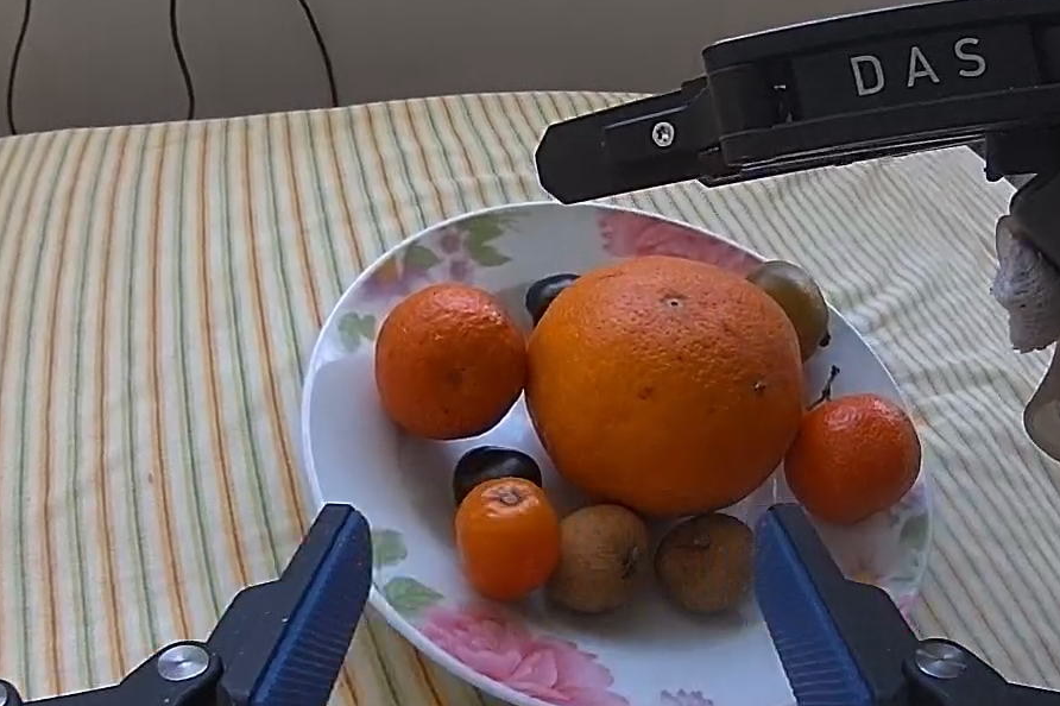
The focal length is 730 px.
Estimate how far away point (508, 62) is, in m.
0.515
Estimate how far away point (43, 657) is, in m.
0.134
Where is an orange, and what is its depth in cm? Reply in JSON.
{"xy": [666, 370], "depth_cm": 16.5}
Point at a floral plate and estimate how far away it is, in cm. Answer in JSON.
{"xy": [645, 666], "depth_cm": 15.0}
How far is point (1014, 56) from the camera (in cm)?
8.6
